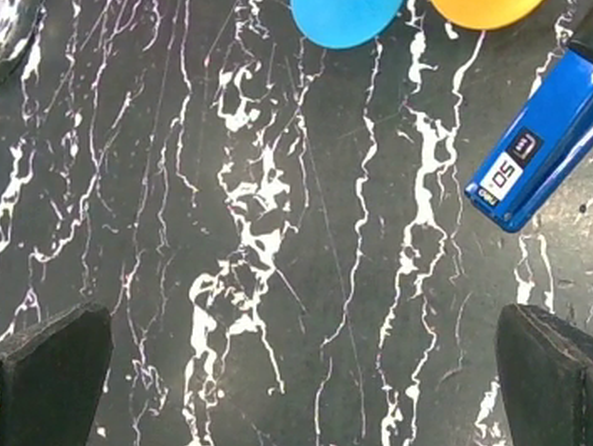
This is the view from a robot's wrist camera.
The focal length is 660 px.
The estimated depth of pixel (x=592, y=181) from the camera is 32 cm.
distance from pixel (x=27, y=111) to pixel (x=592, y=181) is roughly 40 cm
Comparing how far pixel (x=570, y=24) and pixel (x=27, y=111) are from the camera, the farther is pixel (x=27, y=111).
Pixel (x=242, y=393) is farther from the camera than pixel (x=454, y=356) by 6 cm.
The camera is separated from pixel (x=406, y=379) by 36 cm.
